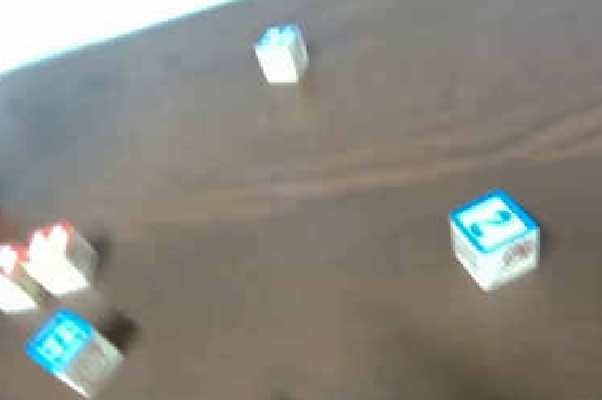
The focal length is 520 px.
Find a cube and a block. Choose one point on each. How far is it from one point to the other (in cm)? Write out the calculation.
Cube: at (282, 55), depth ≈ 41.5 cm
Block: at (495, 234), depth ≈ 23.8 cm
Gap in the image plane ≈ 18.4 cm
Depth gap = 41.5 − 23.8 = 17.7 cm
Total distance = √(gap in the image plane² + depth gap²) = √(18.4² + 17.7²) = 25.5 cm
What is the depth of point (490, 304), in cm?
25.0
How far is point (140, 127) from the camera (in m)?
0.458
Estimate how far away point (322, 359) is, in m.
0.261
